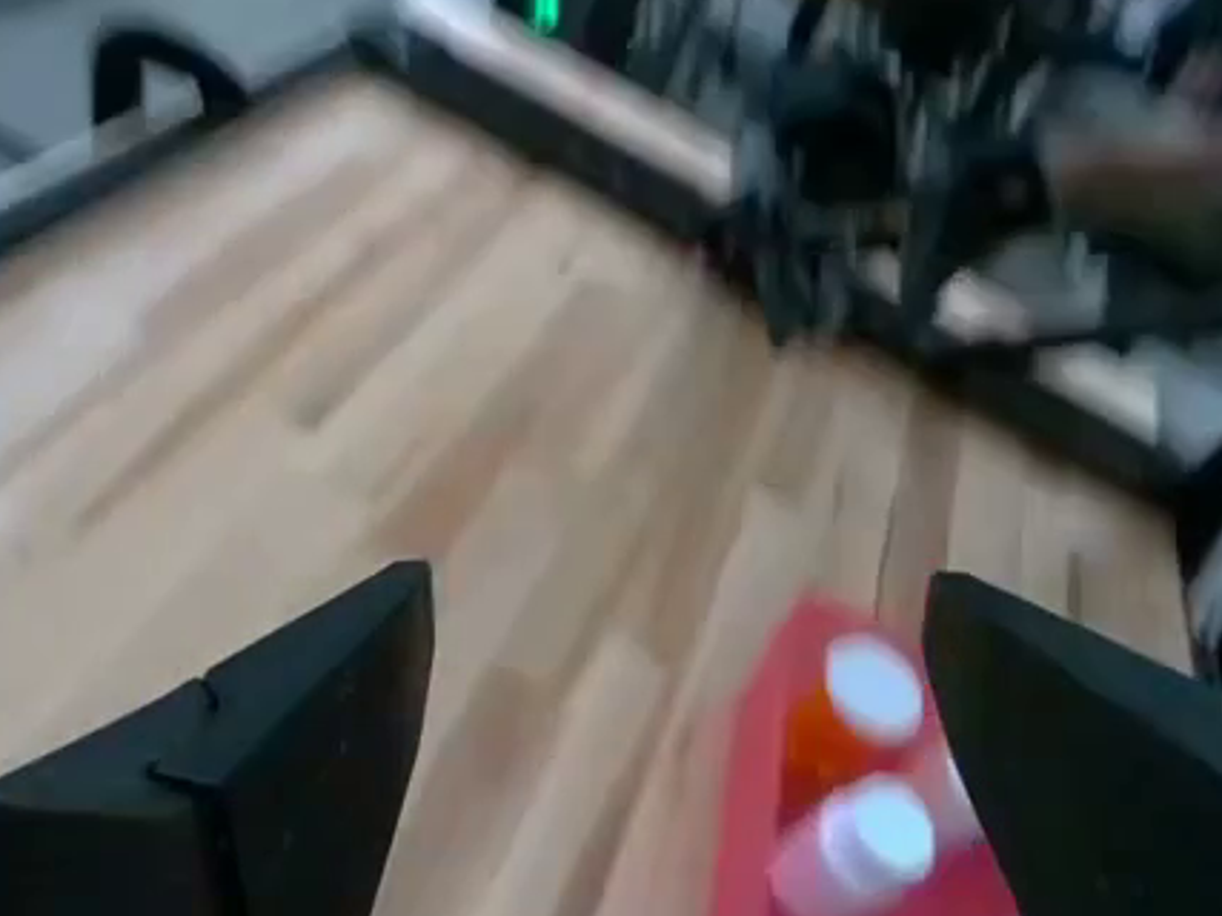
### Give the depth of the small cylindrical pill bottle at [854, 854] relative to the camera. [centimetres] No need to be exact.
36 cm

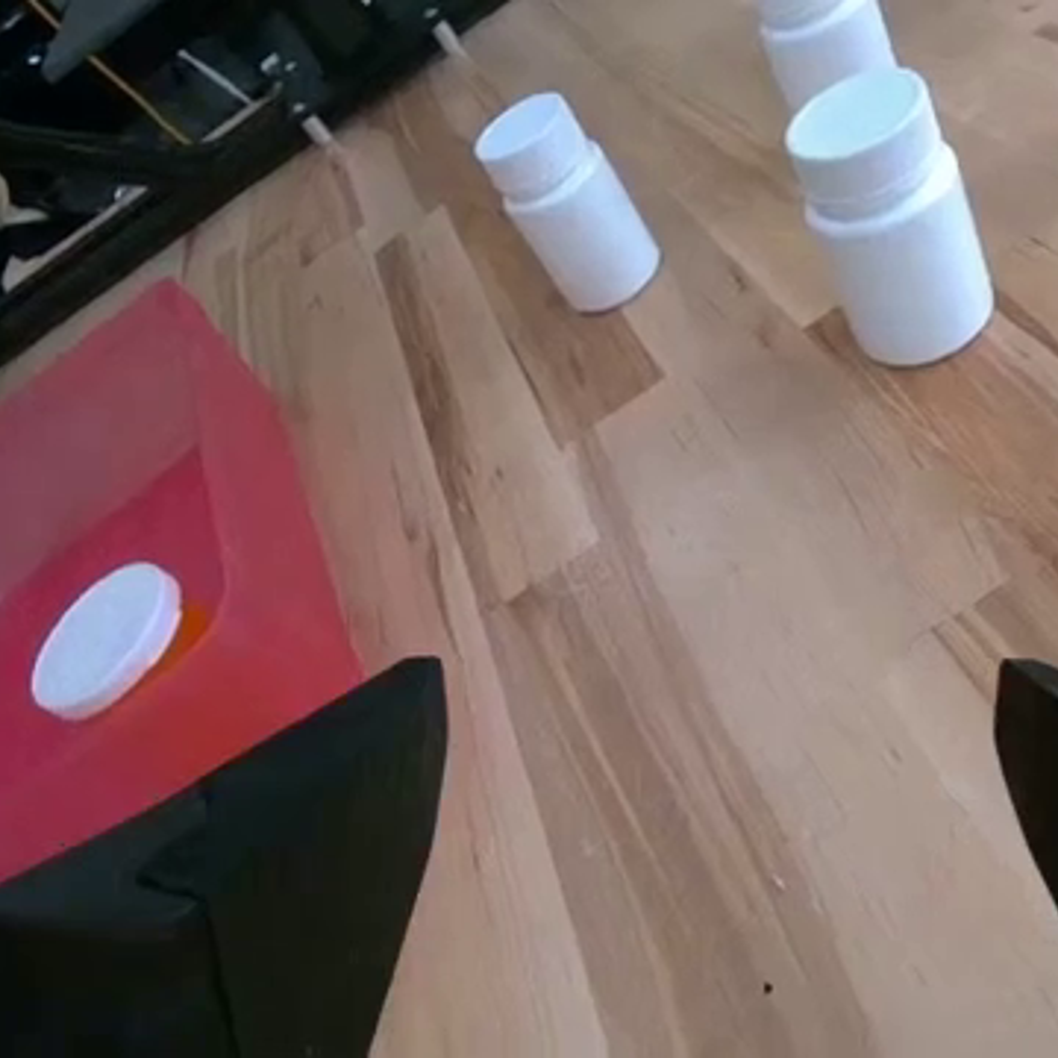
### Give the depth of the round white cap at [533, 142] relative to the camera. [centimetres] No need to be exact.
31 cm

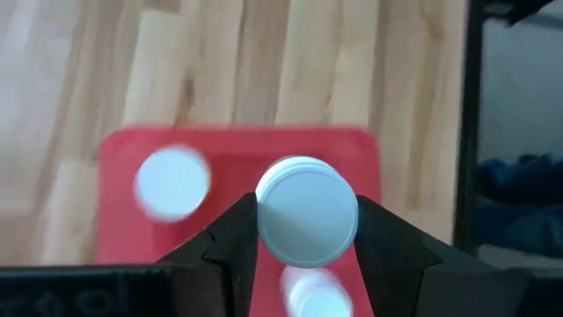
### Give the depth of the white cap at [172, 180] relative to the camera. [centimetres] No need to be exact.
18 cm

